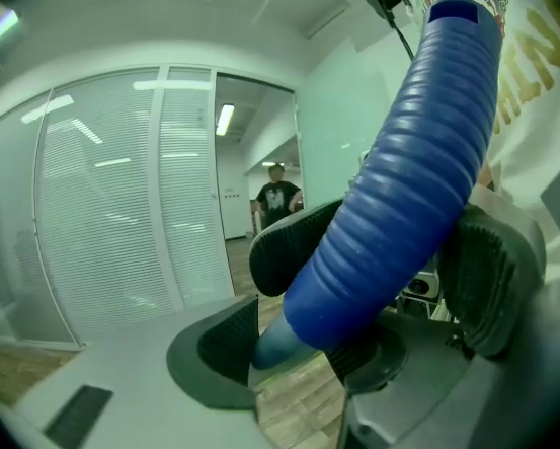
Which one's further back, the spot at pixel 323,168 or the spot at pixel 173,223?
the spot at pixel 323,168
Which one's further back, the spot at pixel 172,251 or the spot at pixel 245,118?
the spot at pixel 245,118
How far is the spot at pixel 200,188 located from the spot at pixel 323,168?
1103 mm
